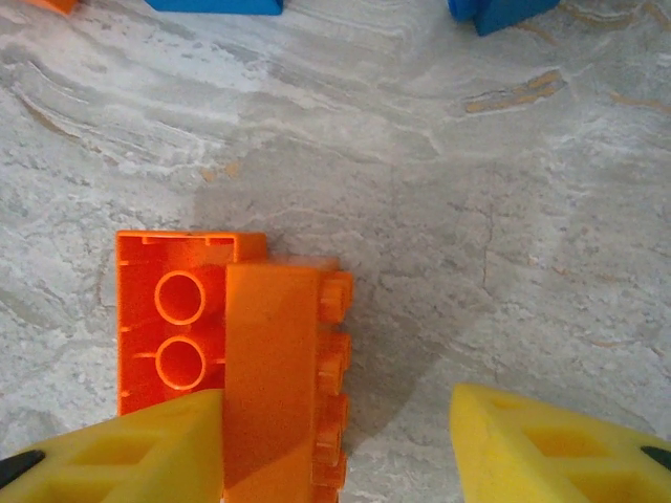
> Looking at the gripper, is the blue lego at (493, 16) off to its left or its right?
right
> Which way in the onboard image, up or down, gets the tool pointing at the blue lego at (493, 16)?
up
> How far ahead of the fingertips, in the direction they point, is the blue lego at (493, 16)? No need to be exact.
about 39 mm
